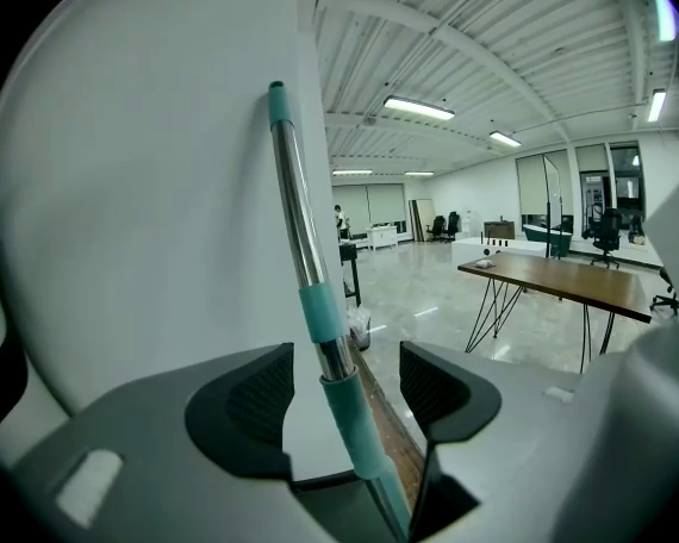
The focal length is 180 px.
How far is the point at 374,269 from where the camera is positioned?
12.497 ft

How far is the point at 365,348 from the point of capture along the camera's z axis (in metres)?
1.496

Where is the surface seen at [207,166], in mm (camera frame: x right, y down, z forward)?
(-148, -114, 155)

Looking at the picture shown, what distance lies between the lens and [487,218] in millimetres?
4031

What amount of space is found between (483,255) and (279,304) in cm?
307.4

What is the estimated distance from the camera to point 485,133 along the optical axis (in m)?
2.623

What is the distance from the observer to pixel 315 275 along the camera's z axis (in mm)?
121

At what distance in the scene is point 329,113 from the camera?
2226 mm

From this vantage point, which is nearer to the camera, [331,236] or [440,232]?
[331,236]

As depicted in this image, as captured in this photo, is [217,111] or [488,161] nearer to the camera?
[217,111]

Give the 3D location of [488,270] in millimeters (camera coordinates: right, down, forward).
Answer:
(824, 9, 815)

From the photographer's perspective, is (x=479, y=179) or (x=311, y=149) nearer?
(x=311, y=149)

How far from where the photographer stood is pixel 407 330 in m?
1.646

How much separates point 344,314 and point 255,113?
1178 millimetres

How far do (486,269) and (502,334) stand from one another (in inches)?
37.30

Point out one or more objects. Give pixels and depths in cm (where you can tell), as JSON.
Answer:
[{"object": "white wall", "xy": [141, 199]}, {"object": "mop", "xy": [304, 270], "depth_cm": 12.2}]

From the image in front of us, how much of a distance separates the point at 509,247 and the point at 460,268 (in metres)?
1.825

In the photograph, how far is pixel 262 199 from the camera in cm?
18.2
